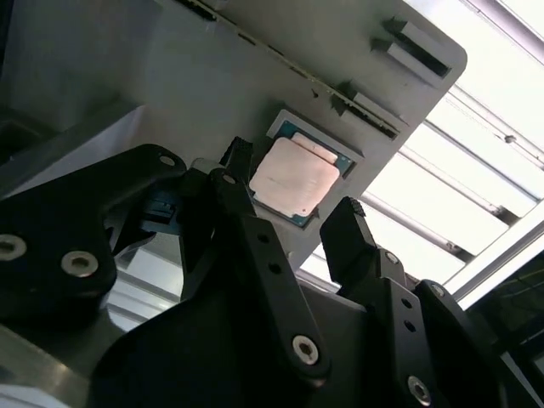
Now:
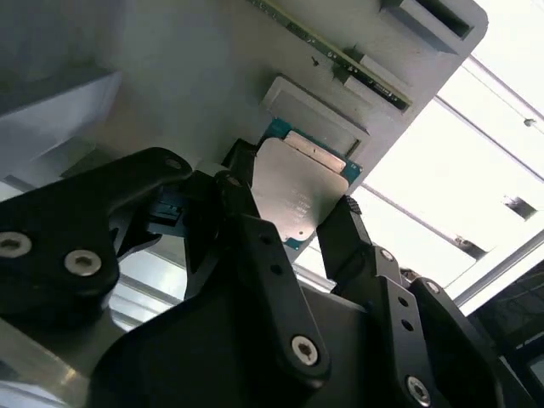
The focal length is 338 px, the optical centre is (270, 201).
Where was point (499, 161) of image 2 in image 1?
[483, 175]
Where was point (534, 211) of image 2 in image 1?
[517, 218]
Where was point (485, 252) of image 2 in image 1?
[474, 256]
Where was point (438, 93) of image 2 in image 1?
[426, 118]
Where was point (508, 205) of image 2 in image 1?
[493, 212]
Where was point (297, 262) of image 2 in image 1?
[302, 267]
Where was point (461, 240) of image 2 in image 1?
[452, 245]
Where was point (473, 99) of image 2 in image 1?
[456, 122]
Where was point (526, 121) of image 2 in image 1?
[507, 137]
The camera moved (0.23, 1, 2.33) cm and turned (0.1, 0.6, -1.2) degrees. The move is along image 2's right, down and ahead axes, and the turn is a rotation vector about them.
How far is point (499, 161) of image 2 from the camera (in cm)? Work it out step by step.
Match in image 1: (483, 175)
Lens distortion: small
Without the rotation = (483, 175) rotated by (-0.1, -0.6, 1.2) degrees = (479, 180)
Shift in x = 479 - 499 = -20 px
Pixels from centre = 479 - 270 = 209 px
Depth = (focal length * move right - pixels from centre * move ahead) / shift = (338 * 0.23 - 209 * 2.33) / (-20) = (77.74 - 486.97) / (-20) = -409.23 / (-20) = 20.5 cm
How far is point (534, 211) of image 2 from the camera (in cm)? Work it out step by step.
Match in image 1: (517, 218)
Lens distortion: small
Without the rotation = (517, 218) rotated by (-0.1, -0.6, 1.2) degrees = (511, 224)
Shift in x = 511 - 534 = -23 px
Pixels from centre = 511 - 270 = 241 px
Depth = (focal length * move right - pixels from centre * move ahead) / shift = (338 * 0.23 - 241 * 2.33) / (-23) = (77.74 - 561.53) / (-23) = -483.79 / (-23) = 21.0 cm
